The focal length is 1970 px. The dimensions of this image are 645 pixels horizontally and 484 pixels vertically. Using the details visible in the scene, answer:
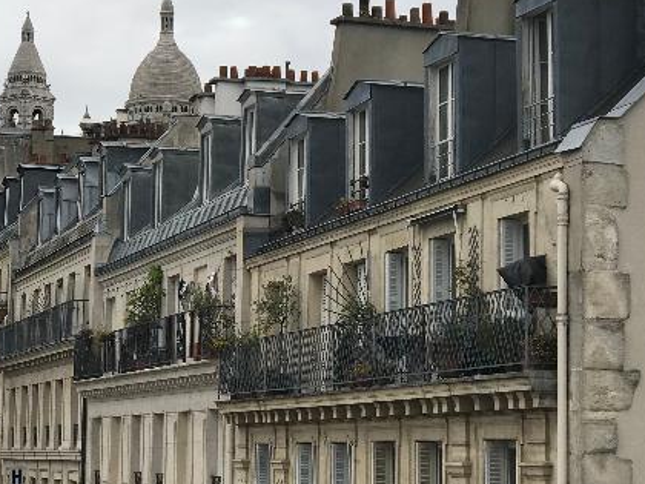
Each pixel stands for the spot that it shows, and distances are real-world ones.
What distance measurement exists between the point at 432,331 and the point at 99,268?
19.6m

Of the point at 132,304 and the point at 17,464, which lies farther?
the point at 17,464

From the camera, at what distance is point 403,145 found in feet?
89.0

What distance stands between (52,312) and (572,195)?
26581 mm

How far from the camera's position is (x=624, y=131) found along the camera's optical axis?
2028cm

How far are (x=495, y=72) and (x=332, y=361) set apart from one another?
4577mm

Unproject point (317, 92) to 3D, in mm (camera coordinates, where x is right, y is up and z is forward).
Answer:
(-88, 2419, 31960)

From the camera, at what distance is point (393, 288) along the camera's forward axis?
84.0 ft

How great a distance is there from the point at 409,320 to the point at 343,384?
7.38 ft

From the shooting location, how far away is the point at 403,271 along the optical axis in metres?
25.4

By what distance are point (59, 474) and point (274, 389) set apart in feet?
61.8

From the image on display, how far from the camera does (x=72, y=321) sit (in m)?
43.3

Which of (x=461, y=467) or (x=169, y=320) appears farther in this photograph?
(x=169, y=320)

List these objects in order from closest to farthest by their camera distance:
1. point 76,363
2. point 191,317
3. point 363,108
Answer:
point 363,108 → point 191,317 → point 76,363

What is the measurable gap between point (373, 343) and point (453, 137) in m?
2.74

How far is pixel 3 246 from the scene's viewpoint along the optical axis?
2112 inches

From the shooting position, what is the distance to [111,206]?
138ft

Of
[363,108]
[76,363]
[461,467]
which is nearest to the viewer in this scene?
[461,467]

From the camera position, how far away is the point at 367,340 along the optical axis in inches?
971

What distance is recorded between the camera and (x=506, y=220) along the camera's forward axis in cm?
2222

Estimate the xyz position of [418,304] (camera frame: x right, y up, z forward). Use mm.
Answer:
(1146, -752, 23511)

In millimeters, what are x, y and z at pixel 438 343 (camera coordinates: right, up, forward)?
(1325, -1159, 22513)

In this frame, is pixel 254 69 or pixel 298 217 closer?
pixel 298 217
